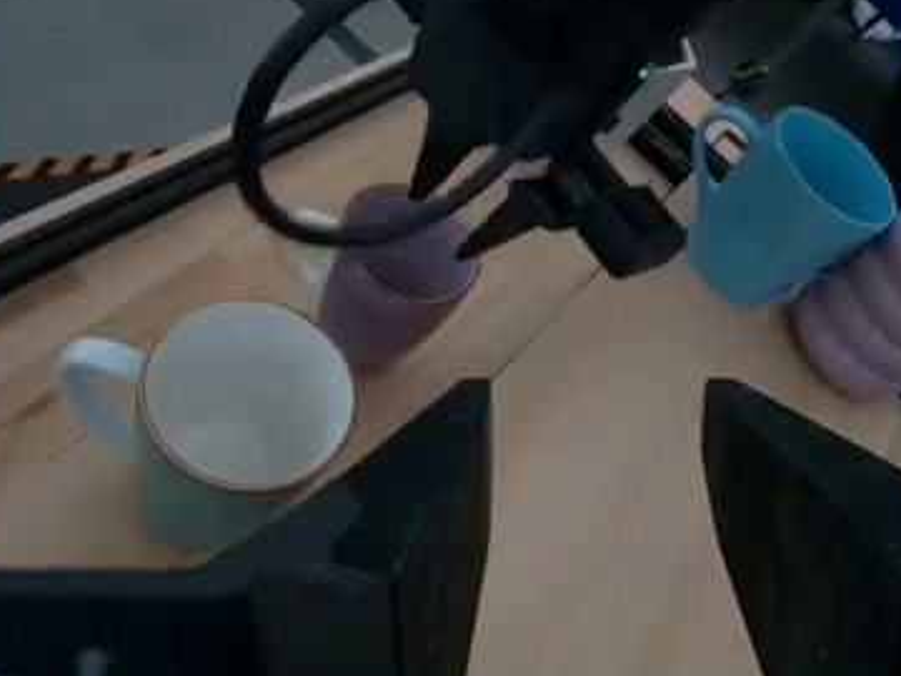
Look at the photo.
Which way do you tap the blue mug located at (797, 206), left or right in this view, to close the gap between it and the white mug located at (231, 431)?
left

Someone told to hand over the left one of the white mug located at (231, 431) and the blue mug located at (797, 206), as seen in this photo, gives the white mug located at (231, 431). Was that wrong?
no

